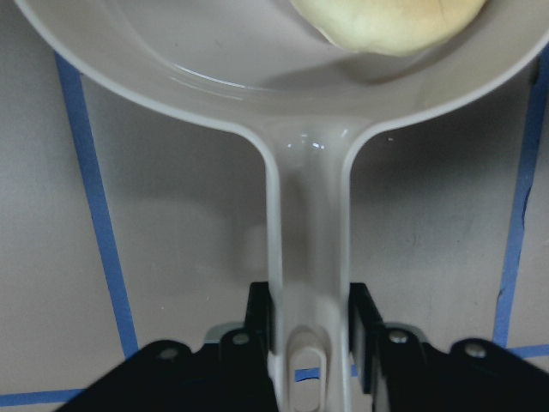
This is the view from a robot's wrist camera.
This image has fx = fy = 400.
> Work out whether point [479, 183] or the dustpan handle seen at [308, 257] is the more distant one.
point [479, 183]
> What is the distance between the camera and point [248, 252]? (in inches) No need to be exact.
9 inches
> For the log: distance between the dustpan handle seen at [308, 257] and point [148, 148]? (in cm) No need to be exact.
10 centimeters
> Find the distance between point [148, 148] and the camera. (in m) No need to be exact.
0.21 meters
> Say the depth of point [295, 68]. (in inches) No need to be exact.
8 inches
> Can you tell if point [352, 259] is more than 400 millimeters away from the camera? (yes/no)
no
